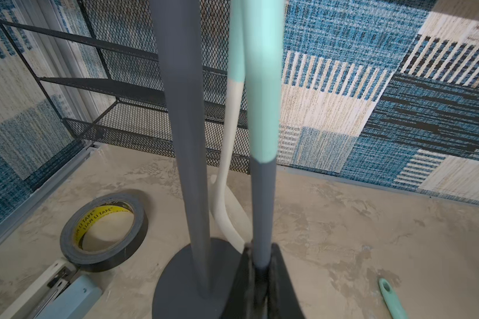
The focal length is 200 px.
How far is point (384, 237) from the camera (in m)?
0.396
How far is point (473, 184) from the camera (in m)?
0.494
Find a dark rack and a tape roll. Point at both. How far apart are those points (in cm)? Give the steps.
Dark rack: pixel (133, 123), depth ≈ 46.9 cm
Tape roll: pixel (98, 261), depth ≈ 26.8 cm
Difference across the image ≈ 21.0 cm
Depth difference = 46.9 - 26.8 = 20.1 cm
Distance = sqrt(difference across the image^2 + depth difference^2) = sqrt(21.0^2 + 20.1^2) = 29.1 cm
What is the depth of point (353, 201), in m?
0.448
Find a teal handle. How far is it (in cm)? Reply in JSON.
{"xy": [398, 310], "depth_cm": 29.7}
